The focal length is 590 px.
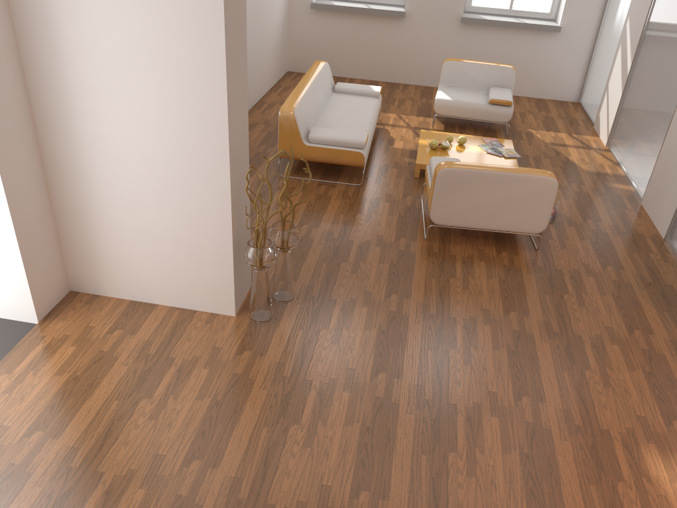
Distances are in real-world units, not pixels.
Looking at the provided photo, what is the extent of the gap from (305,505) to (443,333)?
1503 millimetres

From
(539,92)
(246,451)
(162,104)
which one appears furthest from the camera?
(539,92)

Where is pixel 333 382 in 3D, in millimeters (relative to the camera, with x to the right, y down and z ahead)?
(-28, 717, 3268)

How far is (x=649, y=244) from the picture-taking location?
16.0 feet

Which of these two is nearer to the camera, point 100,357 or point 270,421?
point 270,421

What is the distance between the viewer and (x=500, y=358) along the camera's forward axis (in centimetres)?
353

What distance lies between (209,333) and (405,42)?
6217 mm

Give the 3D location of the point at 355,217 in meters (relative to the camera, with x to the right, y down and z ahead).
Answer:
(0.14, -0.30, 4.96)

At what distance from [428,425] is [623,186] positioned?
13.3ft

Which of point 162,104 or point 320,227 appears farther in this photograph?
point 320,227

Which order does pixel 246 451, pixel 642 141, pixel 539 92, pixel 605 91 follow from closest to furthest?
pixel 246 451 → pixel 642 141 → pixel 605 91 → pixel 539 92

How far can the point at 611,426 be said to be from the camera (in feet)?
10.2

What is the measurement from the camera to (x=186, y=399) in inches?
122

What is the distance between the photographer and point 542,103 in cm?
825

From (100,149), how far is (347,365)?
6.07 feet

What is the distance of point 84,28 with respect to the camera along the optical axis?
2930 millimetres

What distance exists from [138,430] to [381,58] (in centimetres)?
696

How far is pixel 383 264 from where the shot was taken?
4358 millimetres

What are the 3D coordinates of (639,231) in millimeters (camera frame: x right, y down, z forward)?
(2610, -198, 5081)

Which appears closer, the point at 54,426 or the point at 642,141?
the point at 54,426

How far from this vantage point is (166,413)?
3.00 meters

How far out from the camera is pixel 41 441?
281 centimetres

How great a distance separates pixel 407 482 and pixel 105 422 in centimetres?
152
